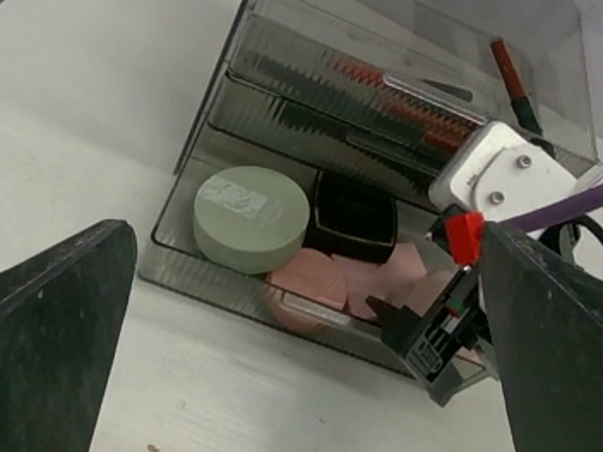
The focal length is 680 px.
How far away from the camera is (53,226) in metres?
0.436

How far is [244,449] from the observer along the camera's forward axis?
1.338ft

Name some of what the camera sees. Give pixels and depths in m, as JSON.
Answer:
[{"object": "white plate", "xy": [509, 173], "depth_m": 0.271}]

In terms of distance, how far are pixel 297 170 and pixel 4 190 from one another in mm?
193

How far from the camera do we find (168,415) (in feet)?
1.319

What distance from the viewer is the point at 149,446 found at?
0.390 meters

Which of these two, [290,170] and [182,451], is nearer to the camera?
[182,451]

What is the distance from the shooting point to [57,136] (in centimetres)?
47.2

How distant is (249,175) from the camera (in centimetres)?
46.1

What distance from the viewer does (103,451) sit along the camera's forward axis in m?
0.379

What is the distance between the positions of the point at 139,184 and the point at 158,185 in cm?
1.3

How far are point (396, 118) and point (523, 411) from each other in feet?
1.030

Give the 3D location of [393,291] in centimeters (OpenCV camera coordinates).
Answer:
(6.5, 4.6, 48.3)

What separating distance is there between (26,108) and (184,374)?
218 mm

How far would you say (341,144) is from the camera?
0.440 m

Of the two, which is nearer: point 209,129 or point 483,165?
point 483,165

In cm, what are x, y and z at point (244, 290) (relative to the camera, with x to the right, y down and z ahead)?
(-3.6, 4.0, 43.2)

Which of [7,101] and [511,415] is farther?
[7,101]
